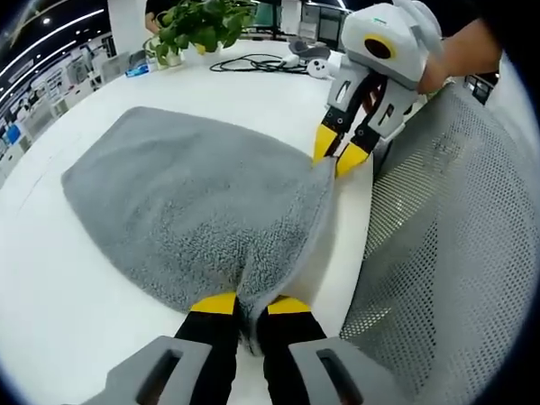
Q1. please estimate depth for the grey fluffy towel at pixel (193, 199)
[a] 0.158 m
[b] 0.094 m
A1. [a]

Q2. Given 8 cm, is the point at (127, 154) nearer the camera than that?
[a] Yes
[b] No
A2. [b]

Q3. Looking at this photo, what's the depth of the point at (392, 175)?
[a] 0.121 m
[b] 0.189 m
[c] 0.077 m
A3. [b]

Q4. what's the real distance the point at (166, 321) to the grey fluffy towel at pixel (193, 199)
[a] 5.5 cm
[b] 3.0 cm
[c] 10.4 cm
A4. [c]

